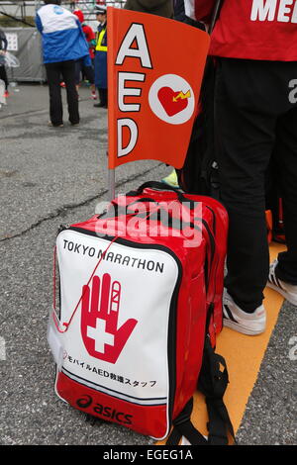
### Any idea how wide the white sneaker @ [243, 318] is?
Approx. 0.11 m.

### From the camera, how far is the red and white backpack @ [143, 313]?
Approx. 1.39 m.

### Can u tell how long the red and white backpack @ [143, 313] is
Approx. 0.60 m.

### How far away does the white sneaker @ [243, 318] sit from the point where this was shot?
Approx. 1.80 m.

